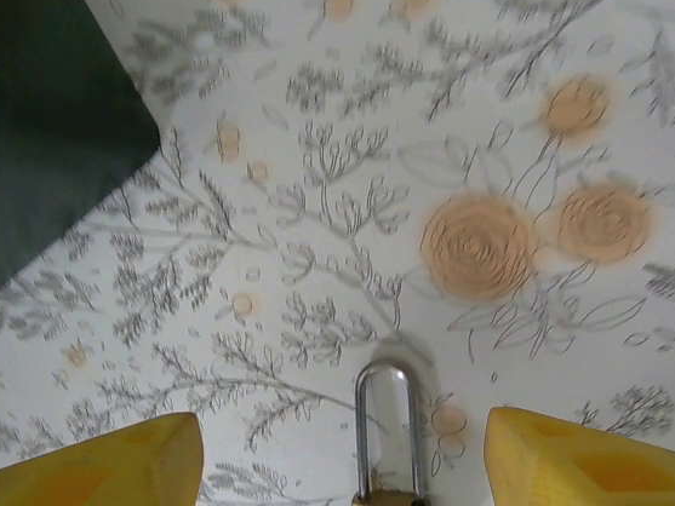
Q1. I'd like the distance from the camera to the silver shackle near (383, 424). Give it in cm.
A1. 18.4 cm.

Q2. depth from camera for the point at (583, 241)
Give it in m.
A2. 0.158 m.

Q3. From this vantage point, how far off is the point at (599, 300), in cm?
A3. 15.8 cm.

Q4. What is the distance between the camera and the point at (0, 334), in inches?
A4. 9.6 in.

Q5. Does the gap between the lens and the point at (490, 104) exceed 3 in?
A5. Yes.

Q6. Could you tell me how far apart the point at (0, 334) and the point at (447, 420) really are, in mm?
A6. 227 mm.

